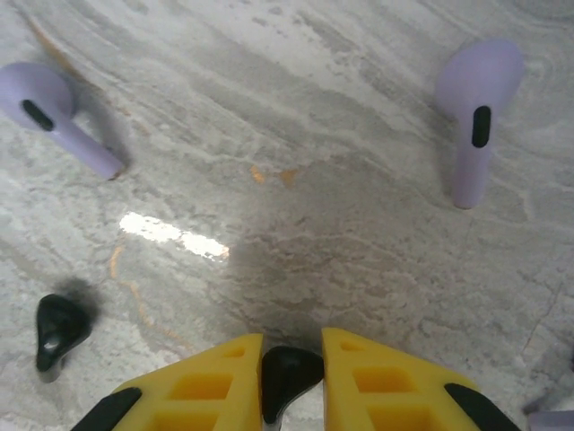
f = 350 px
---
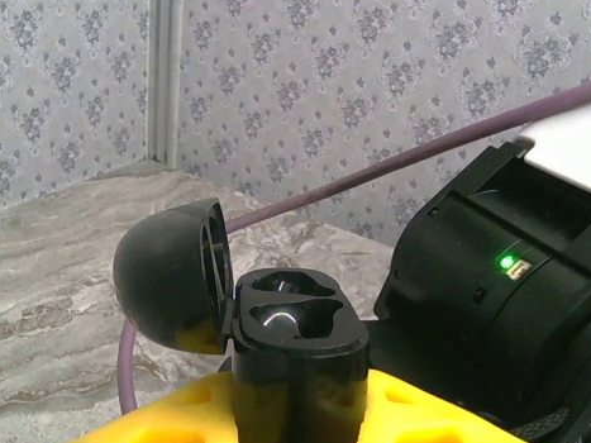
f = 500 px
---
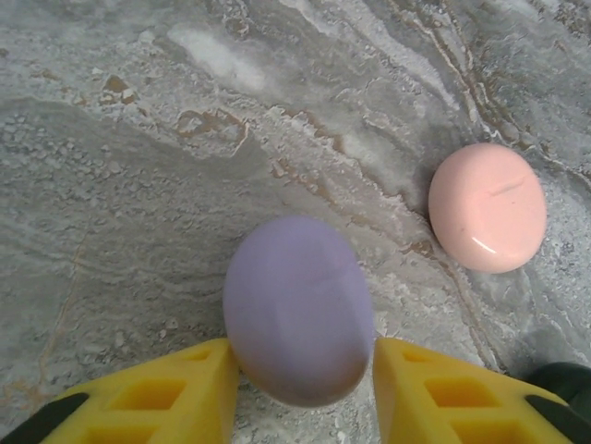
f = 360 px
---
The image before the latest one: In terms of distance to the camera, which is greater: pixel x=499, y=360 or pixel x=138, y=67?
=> pixel x=138, y=67
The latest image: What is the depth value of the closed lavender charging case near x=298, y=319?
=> 3.1 inches
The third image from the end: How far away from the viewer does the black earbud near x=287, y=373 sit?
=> 3.4 inches
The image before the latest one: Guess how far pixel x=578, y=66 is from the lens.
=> 25.0 inches
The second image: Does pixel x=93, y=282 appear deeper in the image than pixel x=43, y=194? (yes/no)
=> no
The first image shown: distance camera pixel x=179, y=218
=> 3.6 inches
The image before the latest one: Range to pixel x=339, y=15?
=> 29.6 inches
